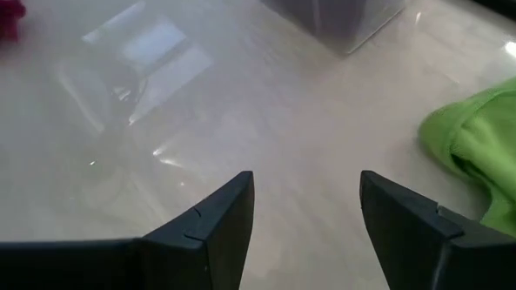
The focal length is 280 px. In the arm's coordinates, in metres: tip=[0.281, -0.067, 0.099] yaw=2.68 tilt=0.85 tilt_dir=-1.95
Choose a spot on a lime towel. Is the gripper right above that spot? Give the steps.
Lime towel: pixel (488, 134)
Spot straight below the gripper: (312, 229)
Gap right in the picture: about 0.128 m
Gap up in the picture: about 0.058 m
Picture right, in the arm's axes = (cos(yaw), sin(yaw)) = (cos(2.68), sin(2.68)) = (-0.895, 0.445)
Picture up, in the arm's axes = (-sin(yaw), cos(yaw)) = (-0.445, -0.895)
Move = gap right * picture right + gap up * picture up = 0.128 * (-0.895, 0.445) + 0.058 * (-0.445, -0.895) = (-0.140, 0.005) m
New position = tip + move = (0.281, -0.067) + (-0.140, 0.005) = (0.141, -0.062) m
Length of the move = sqrt((-0.140)^2 + 0.005^2) = 0.140 m
Lined up (within 0.02 m)? 0.140 >= 0.02, so no
